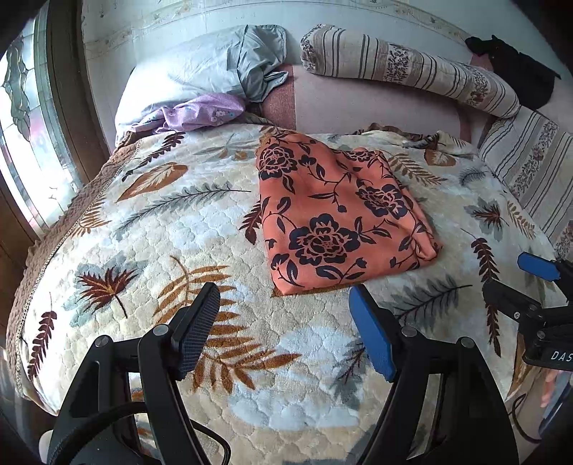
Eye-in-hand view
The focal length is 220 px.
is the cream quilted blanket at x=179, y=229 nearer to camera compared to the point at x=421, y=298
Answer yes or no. no
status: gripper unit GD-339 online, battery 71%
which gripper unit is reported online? Unit GD-339
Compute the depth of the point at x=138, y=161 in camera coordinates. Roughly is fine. I'd estimate 0.49 m.
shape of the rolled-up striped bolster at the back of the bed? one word Cylindrical
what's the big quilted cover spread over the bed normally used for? It's used to cover the bed and keep people warm.
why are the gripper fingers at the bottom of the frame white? They aren't white, the gripper fingers are black.
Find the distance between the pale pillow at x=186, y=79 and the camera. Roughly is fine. Its depth is about 0.53 m.
